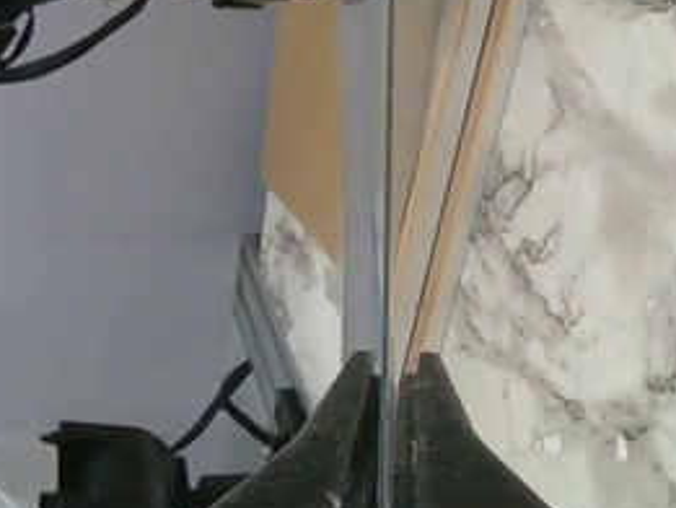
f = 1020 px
Which is further off, point <534, 361> or point <475, 104>?
point <475, 104>

distance point <534, 361> and point <457, 325>
In centimeters, please.
7 centimeters

Which has more distance from the camera: point <457, 325> or point <268, 288>?
point <268, 288>

Note to self: check how much farther point <45, 441> is from the camera than point <604, 34>. In centimeters, please.
25 centimeters

What's the range from the camera to point <485, 322>, in centimeters?
37 centimeters

